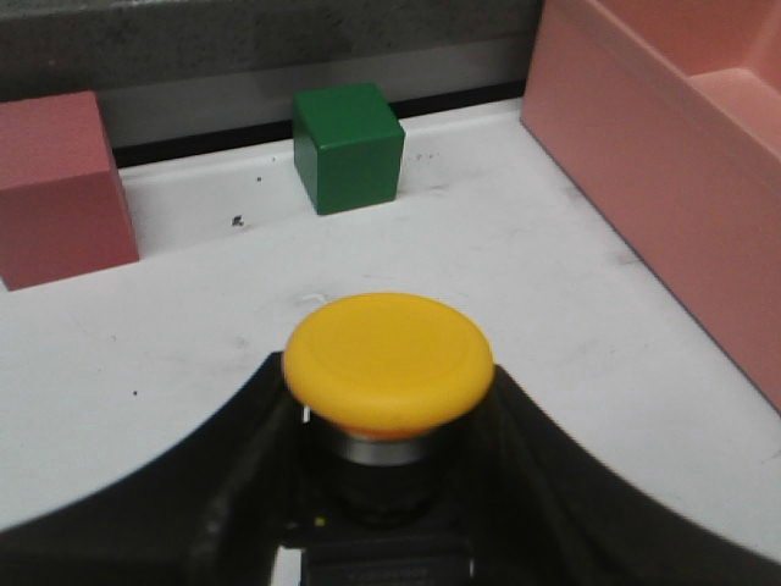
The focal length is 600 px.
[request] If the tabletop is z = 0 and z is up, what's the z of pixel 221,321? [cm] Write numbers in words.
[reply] zero centimetres
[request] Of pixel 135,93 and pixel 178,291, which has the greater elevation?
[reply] pixel 135,93
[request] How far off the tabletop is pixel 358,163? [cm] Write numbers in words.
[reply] three centimetres
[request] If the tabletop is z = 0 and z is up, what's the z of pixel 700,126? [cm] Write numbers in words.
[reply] nine centimetres
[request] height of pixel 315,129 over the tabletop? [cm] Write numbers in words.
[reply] five centimetres
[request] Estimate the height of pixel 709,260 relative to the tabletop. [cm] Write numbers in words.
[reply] four centimetres
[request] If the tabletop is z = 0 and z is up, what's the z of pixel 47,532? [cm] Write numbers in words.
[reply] eighteen centimetres
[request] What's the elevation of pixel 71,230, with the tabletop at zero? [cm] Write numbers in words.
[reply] three centimetres
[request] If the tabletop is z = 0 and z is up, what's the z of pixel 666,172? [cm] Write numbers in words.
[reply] six centimetres
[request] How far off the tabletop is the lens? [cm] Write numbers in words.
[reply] twenty-five centimetres
